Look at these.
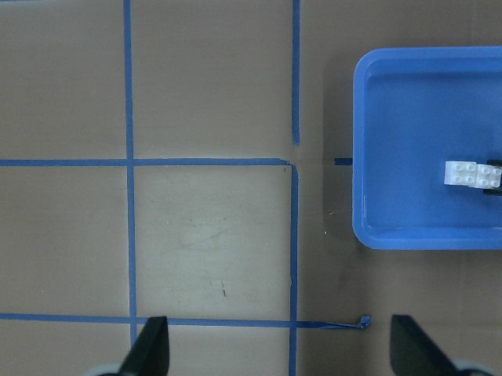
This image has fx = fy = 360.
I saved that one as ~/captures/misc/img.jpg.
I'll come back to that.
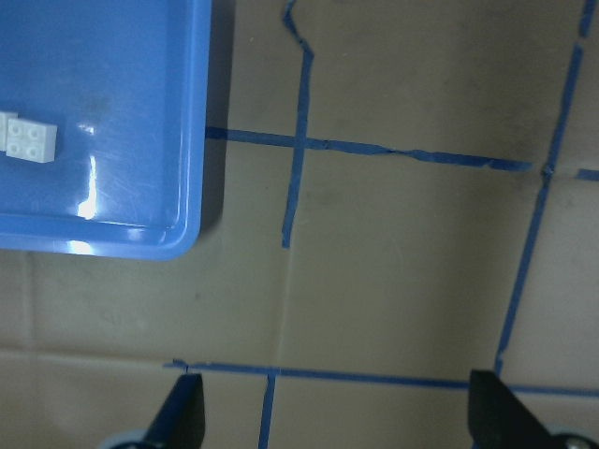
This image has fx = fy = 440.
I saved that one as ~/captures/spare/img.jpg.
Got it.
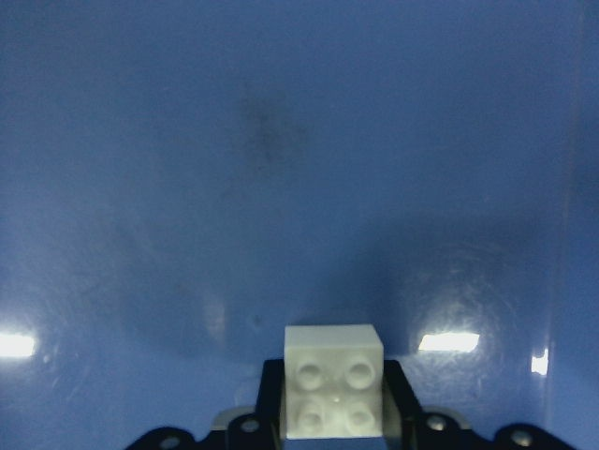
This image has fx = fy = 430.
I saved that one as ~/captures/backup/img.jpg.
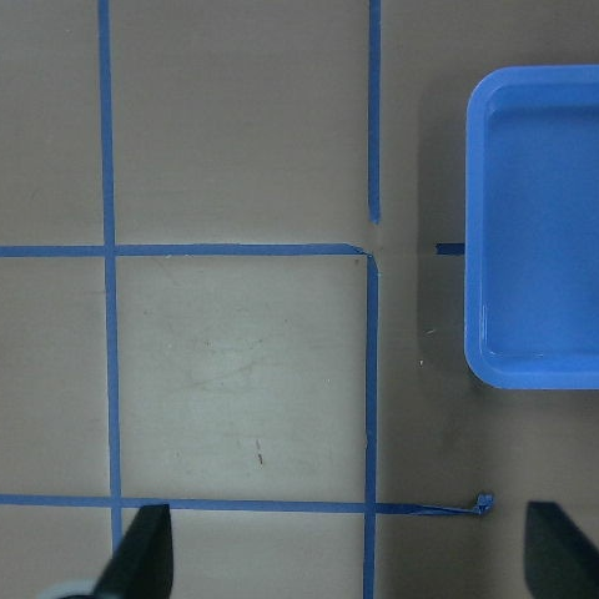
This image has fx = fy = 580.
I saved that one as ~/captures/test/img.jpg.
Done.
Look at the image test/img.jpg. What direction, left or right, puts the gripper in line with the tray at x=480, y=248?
right
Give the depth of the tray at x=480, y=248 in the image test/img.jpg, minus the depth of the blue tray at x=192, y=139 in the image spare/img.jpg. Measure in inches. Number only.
4.7
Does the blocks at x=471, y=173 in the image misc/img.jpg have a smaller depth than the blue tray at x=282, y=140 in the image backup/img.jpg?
Nope
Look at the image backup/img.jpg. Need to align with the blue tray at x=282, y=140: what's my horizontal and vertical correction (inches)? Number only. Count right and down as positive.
(-0.8, -3.5)
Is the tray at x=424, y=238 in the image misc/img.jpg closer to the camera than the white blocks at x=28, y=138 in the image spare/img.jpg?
Nope
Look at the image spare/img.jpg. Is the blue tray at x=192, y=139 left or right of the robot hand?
left
